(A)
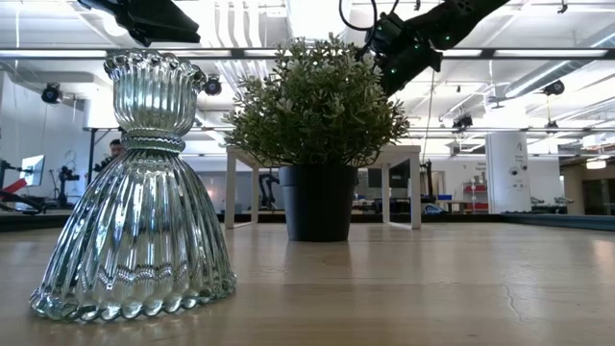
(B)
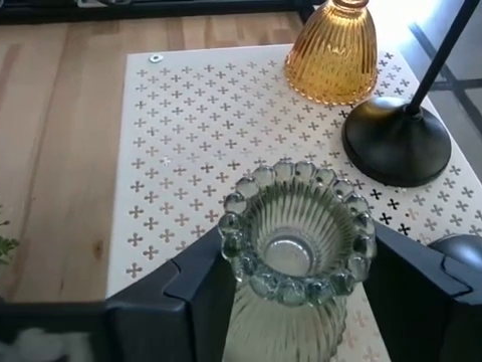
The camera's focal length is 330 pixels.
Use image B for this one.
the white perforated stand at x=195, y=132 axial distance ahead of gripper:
110 millimeters
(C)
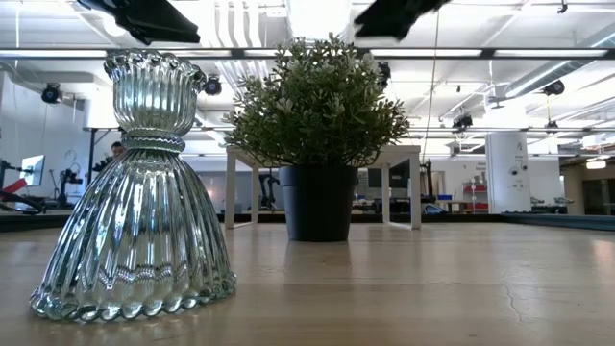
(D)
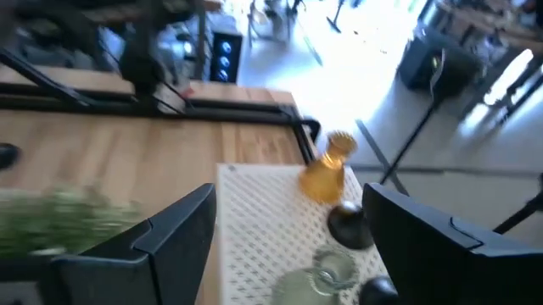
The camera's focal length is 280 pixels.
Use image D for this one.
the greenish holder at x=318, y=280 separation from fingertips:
146 millimeters
